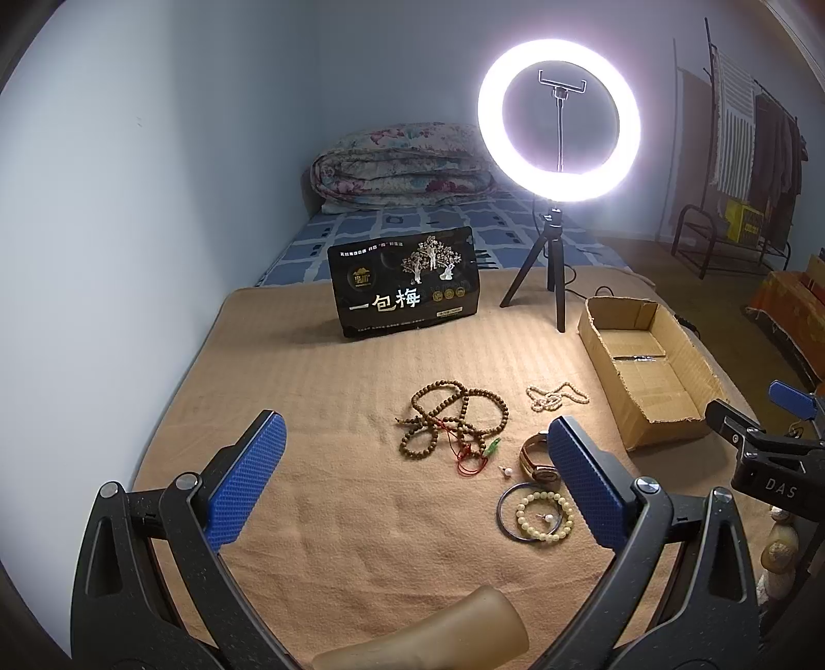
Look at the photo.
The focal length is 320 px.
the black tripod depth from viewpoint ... 47.2 centimetres.
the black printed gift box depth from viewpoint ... 49.4 centimetres.
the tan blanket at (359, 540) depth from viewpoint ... 25.5 centimetres.
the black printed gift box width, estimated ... 14.9 centimetres.
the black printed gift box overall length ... 23.2 centimetres.
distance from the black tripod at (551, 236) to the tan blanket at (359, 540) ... 50.1 centimetres.
